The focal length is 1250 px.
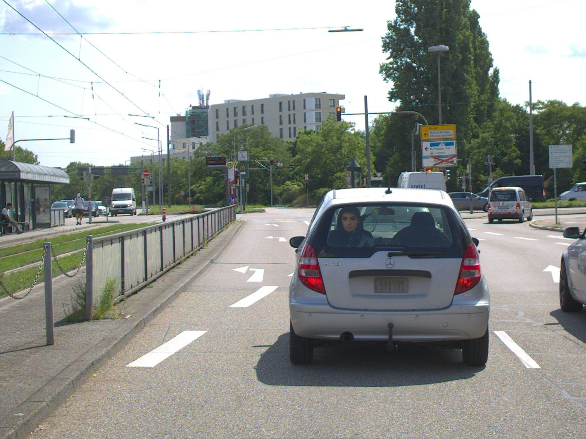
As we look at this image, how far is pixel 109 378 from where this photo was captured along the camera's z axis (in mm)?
10338

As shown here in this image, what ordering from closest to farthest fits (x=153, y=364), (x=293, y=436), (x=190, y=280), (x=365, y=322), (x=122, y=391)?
(x=293, y=436)
(x=122, y=391)
(x=365, y=322)
(x=153, y=364)
(x=190, y=280)

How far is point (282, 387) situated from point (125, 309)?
18.2 ft

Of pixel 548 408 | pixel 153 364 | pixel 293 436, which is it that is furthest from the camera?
pixel 153 364

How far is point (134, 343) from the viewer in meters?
12.5

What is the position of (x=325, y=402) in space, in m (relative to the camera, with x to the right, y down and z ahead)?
(0.24, 1.34, 9.20)

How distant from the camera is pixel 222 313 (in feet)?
52.9

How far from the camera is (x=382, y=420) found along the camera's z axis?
8.43m

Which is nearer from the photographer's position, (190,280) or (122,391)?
(122,391)

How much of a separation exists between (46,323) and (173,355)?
272 cm

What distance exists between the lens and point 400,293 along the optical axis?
10.3 meters

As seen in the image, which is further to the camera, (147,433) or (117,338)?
(117,338)

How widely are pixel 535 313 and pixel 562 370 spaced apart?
5.35 meters

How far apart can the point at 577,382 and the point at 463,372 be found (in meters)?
1.00

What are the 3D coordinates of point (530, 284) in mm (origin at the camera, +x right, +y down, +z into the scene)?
(3939, 1076, 20828)

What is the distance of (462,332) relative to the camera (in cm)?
1026

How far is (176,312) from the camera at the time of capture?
16.1m

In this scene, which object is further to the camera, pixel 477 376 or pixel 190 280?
pixel 190 280

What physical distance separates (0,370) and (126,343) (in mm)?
2789

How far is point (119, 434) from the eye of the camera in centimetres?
797

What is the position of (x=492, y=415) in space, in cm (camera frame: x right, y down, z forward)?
(139, 136, 875)

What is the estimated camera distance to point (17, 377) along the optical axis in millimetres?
9692

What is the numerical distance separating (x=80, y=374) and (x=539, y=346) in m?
4.96
